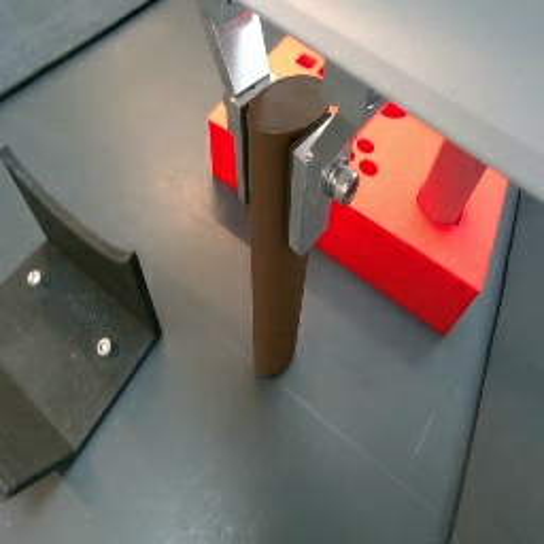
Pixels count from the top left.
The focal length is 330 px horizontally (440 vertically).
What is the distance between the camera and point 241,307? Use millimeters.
about 259 mm
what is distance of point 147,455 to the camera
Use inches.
about 8.2 in
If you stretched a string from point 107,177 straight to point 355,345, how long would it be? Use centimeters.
about 25.2 cm
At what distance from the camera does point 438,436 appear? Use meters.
about 0.223 m
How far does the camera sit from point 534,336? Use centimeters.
about 22.8 cm
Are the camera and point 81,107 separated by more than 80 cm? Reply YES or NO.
NO
